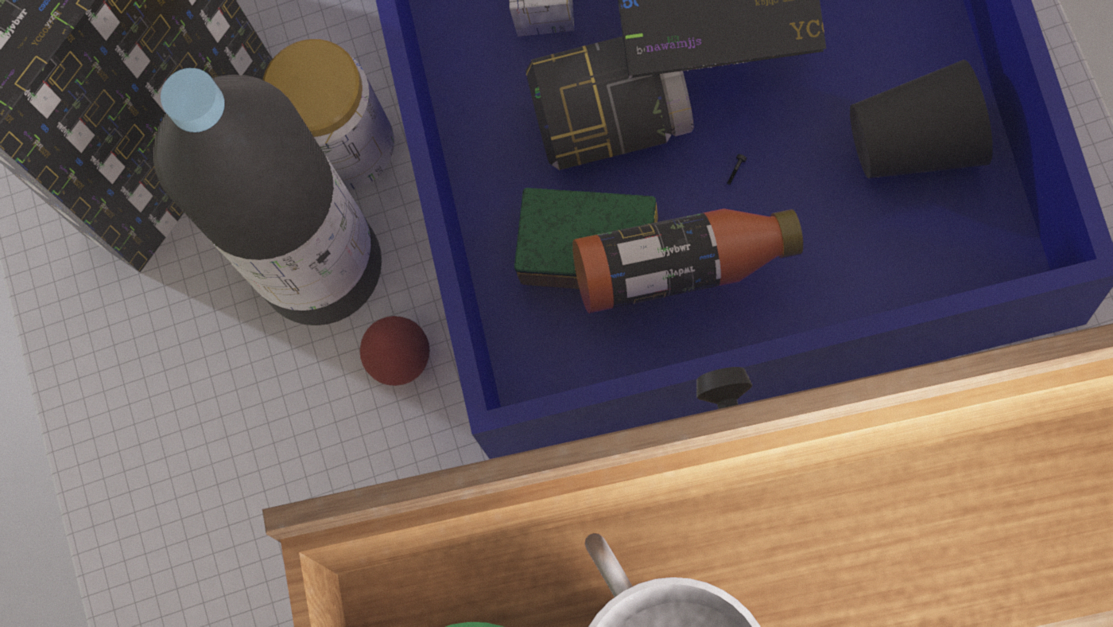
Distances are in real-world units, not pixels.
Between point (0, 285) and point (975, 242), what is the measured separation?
4.624ft

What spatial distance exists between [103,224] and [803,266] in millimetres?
464

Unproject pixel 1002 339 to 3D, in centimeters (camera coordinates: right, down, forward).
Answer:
(28.9, 1.7, 118.0)

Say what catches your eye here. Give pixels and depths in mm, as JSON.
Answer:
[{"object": "cup", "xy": [924, 125], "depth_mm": 1172}, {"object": "bottle", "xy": [680, 255], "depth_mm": 1148}]

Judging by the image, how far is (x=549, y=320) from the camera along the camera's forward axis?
1229 millimetres

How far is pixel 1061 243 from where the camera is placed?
1158 millimetres

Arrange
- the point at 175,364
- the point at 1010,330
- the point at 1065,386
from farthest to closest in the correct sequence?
the point at 175,364 → the point at 1010,330 → the point at 1065,386

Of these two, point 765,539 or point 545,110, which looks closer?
point 765,539

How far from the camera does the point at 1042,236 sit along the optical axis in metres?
1.203

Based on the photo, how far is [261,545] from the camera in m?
1.211

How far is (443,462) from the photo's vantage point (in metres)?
1.214

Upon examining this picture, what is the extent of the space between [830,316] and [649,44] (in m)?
0.217

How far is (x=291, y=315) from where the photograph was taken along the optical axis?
4.036ft

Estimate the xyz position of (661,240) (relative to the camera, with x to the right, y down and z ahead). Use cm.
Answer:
(6.6, -4.6, 115.0)

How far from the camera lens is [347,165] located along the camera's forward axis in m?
1.222

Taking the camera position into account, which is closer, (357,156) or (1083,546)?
(1083,546)

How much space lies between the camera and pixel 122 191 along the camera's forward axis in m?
1.183

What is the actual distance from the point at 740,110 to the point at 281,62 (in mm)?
316
